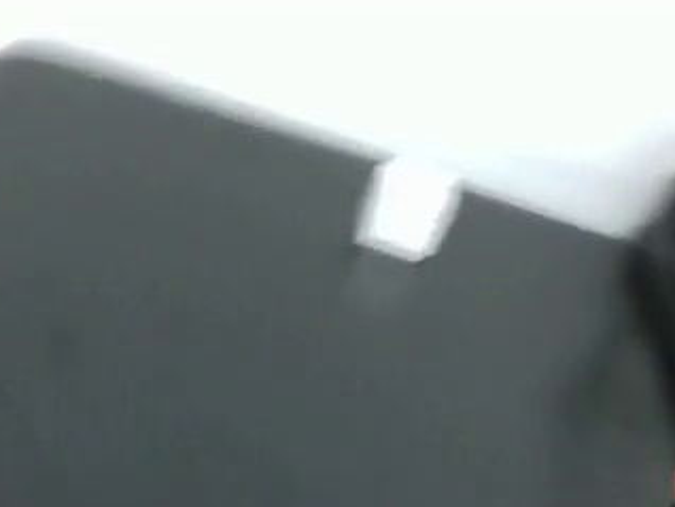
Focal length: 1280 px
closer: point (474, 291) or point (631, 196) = Point (474, 291)
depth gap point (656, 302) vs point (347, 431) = 0.179m
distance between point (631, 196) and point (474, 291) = 0.159m
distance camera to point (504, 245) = 0.662m
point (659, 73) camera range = 0.693m
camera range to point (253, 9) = 0.692m
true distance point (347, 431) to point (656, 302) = 0.243m
